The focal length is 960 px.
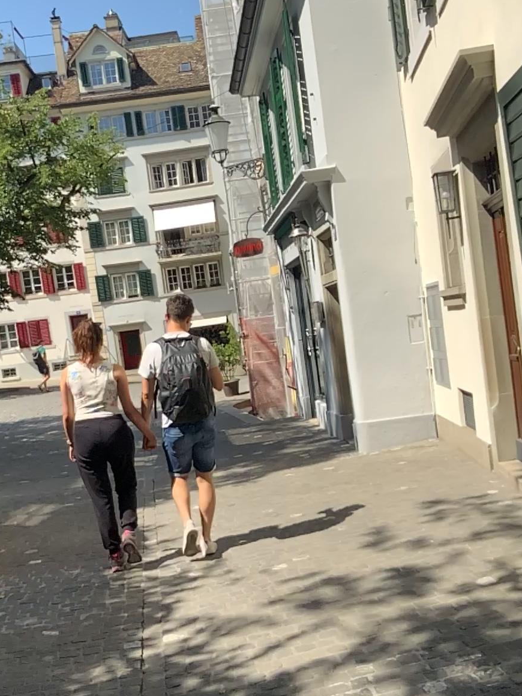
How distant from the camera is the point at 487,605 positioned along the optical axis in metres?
4.30

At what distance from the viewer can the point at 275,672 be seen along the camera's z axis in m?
3.95

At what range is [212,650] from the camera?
14.3 feet

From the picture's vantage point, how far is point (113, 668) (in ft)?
14.1

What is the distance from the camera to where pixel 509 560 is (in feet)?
16.1
